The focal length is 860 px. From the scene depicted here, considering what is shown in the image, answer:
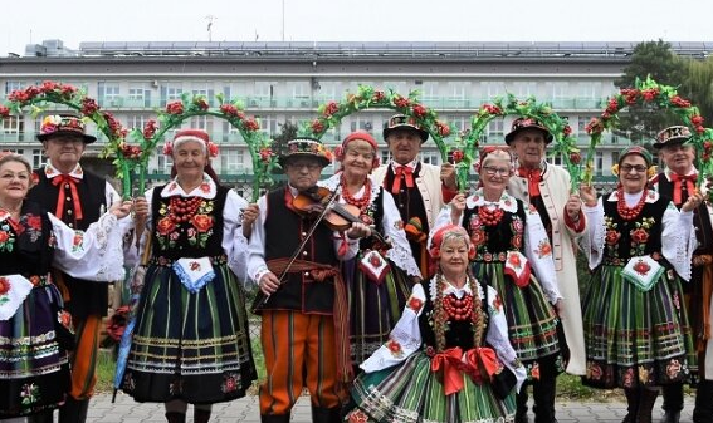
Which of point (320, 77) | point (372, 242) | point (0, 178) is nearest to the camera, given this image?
point (0, 178)

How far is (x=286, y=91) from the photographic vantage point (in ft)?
199

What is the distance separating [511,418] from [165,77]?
56956mm

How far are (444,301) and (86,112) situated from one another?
8.35ft

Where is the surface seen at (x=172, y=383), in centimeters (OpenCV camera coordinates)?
(-109, 102, 512)

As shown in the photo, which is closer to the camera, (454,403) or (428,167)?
(454,403)

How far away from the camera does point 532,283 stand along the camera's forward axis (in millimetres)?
5787

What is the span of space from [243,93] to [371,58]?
9.28m

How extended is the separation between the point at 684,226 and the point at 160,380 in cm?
365

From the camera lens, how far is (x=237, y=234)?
539 centimetres

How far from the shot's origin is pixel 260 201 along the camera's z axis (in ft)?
17.8

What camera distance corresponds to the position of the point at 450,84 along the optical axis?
5967 centimetres

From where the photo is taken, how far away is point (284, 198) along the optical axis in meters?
5.39

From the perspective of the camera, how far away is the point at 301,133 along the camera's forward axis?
5669 millimetres

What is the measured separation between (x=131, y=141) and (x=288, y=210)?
1.26 m

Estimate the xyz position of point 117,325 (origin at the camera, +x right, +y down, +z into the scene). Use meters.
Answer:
(-1.53, 0.73, 5.53)

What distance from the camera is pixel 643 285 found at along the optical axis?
579 cm

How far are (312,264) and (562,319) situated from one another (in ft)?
6.64

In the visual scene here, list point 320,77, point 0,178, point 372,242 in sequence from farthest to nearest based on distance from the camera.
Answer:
1. point 320,77
2. point 372,242
3. point 0,178

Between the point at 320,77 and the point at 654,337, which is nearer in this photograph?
the point at 654,337

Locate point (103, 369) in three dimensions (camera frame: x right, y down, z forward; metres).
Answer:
(-2.49, 1.56, 8.52)

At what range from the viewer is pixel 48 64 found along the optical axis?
5880 centimetres

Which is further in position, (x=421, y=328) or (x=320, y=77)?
(x=320, y=77)
